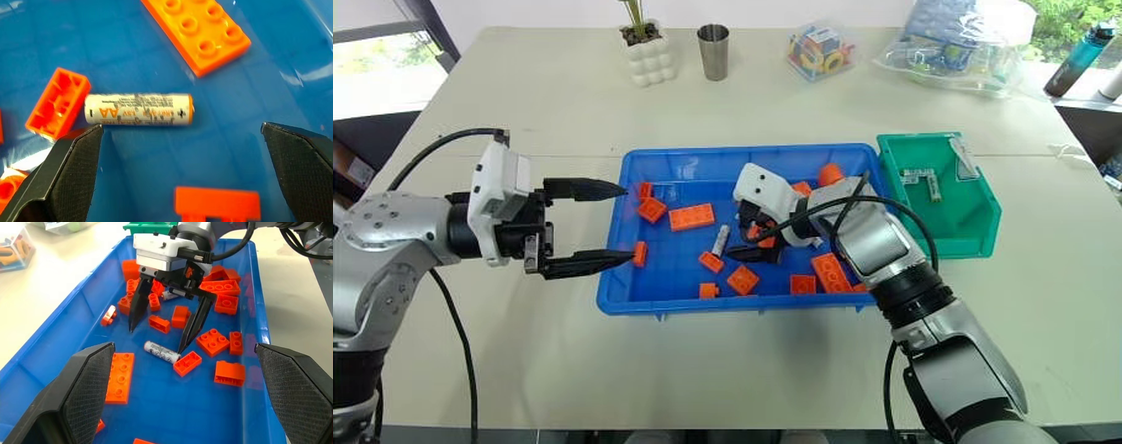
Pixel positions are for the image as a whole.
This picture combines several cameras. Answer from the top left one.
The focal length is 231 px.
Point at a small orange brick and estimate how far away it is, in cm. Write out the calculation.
Location: (56, 107)
Edges: (42, 135), (77, 73)
Size in pixels = sqrt((77 - 42)^2 + (135 - 73)^2) = 71 px
True size ≈ 3.3 cm
Depth = focal length * true size / size in pixels = 231 * 3.3 / 71 = 10.7 cm
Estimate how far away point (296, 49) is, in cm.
12.8
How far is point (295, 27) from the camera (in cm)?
13.3
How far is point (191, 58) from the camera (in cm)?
11.7
